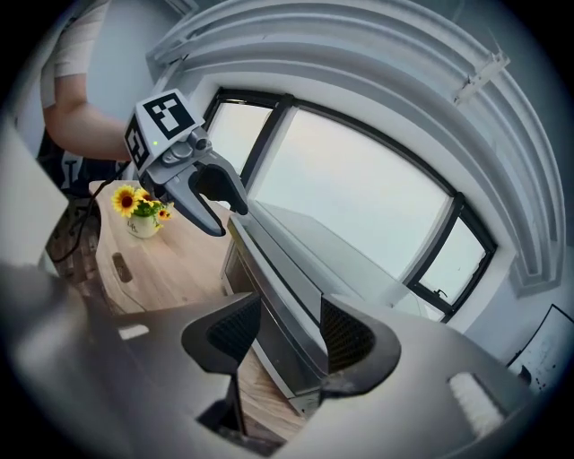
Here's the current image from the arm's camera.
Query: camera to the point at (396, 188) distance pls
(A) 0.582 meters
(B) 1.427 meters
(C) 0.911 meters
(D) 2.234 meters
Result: (C)
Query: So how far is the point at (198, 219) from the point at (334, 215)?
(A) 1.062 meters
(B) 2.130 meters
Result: (A)
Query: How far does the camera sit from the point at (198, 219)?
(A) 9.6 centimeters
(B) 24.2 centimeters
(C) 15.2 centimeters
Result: (C)
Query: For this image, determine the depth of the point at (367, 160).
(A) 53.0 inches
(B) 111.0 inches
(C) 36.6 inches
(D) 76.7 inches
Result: (C)
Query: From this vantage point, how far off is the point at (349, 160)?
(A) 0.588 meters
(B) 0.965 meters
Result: (B)
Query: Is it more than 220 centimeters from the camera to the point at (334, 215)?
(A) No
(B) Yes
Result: (A)
